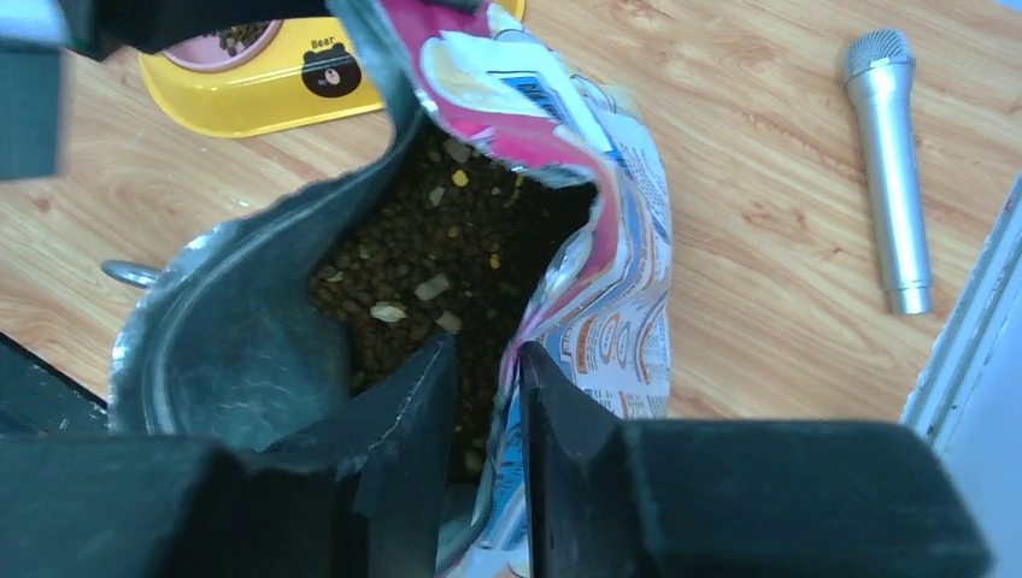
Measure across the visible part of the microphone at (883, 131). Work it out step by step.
Actual size: about 23.0 cm
Endpoints: (876, 31), (898, 314)
Apparent size = sqrt((898 - 876)^2 + (314 - 31)^2) = 284 px
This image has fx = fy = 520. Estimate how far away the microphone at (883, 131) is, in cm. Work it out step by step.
Depth = focal length * actual size / apparent size = 520 * 23.0 / 284 = 42.1 cm
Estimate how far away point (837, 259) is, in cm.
43.2
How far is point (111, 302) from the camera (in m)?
0.466
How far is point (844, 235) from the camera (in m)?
0.435
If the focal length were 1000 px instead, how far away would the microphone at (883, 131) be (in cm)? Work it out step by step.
Depth = focal length * actual size / apparent size = 1000 * 23.0 / 284 = 81.0 cm
